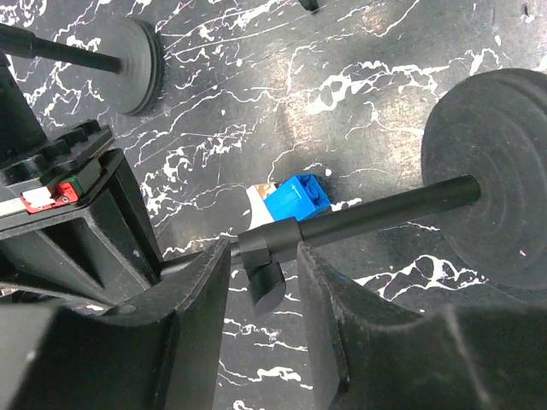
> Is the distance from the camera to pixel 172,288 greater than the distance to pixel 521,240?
no
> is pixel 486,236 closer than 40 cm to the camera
yes
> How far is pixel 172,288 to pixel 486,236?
approximately 17.3 cm
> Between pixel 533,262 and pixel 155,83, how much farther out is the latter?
approximately 21.0 cm
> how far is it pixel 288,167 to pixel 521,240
approximately 18.4 cm
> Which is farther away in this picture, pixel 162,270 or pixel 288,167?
pixel 288,167
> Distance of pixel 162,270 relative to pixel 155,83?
approximately 26.8 cm
